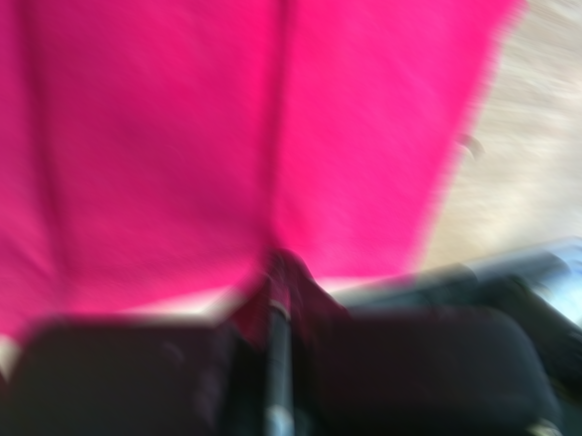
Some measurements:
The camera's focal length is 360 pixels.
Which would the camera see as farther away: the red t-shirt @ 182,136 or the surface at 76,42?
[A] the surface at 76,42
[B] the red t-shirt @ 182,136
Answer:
B
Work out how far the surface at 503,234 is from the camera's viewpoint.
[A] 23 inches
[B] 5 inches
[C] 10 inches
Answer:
C
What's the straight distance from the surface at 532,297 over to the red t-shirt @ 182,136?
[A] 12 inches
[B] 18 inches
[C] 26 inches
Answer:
A
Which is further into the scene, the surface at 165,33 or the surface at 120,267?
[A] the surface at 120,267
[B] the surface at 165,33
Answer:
A
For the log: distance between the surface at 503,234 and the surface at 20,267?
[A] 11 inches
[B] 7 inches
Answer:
A
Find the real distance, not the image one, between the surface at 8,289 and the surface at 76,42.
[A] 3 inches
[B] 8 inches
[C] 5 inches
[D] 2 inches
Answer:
A
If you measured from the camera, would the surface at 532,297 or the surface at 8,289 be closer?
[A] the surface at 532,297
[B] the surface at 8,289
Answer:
B
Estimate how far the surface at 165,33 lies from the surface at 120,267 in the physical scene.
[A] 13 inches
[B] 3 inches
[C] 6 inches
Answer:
B
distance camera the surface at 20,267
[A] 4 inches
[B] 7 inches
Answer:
A
